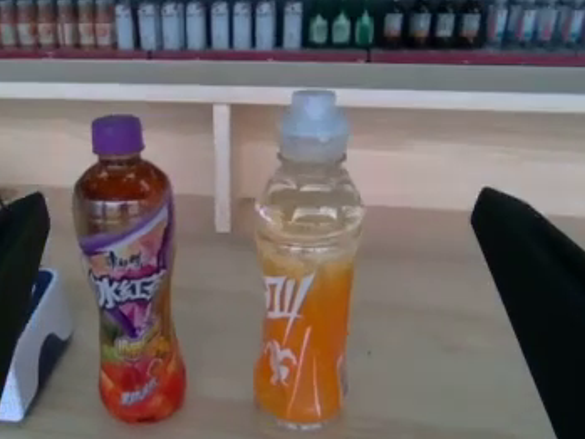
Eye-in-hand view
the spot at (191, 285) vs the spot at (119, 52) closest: the spot at (191, 285)
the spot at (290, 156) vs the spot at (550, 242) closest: the spot at (550, 242)
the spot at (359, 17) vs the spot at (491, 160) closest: the spot at (491, 160)
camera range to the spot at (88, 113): 694 mm
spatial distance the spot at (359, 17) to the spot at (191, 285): 1520 mm
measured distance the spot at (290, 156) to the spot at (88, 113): 488 mm
